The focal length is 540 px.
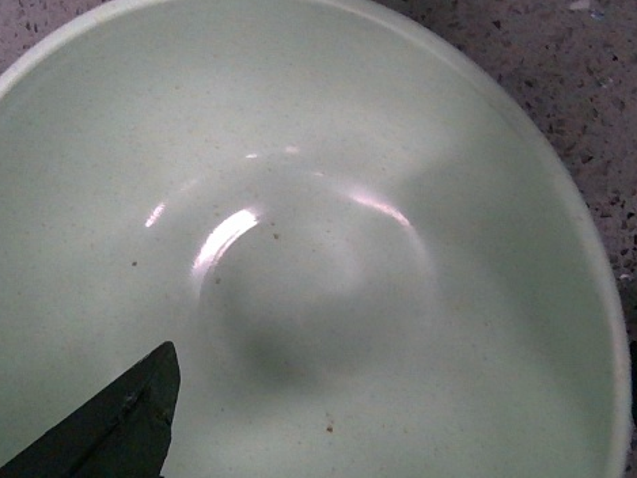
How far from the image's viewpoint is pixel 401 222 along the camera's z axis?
0.13 meters

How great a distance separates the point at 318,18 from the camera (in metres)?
0.09

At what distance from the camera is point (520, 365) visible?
4.37 inches

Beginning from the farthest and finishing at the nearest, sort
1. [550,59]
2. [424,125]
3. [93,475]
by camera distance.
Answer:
[550,59] > [424,125] > [93,475]

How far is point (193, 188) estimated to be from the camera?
0.13 meters

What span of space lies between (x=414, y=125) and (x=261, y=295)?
0.06 meters

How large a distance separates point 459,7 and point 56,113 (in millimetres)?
97

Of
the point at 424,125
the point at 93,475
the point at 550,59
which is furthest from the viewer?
the point at 550,59

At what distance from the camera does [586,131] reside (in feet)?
0.42

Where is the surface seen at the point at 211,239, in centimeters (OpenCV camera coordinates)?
(-2.8, 0.0, 14.1)

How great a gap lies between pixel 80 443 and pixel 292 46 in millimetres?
71

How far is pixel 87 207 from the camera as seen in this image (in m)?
0.12

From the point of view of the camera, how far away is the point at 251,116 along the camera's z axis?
0.393 feet

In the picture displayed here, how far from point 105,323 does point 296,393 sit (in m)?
0.05

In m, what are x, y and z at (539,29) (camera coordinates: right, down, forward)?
(0.054, -0.052, 0.130)

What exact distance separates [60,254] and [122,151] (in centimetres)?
2.7

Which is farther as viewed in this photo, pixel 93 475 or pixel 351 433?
pixel 351 433

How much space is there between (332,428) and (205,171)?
7.3 cm

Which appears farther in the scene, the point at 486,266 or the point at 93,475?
the point at 486,266

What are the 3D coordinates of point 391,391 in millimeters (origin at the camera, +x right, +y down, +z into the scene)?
(19, 39, 137)

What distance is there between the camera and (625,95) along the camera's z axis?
0.12m

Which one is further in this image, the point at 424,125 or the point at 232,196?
the point at 232,196

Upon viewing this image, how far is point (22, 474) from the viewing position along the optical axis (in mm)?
69
